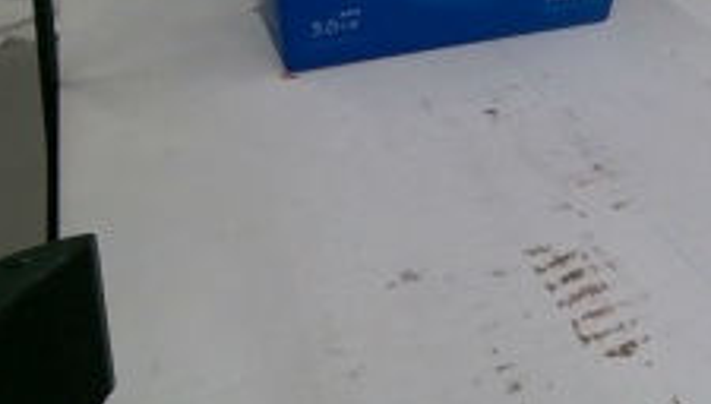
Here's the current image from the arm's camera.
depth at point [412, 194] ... 37.8cm.
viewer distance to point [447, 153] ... 40.2cm.
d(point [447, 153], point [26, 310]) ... 34.2cm.
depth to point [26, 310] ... 7.4cm.
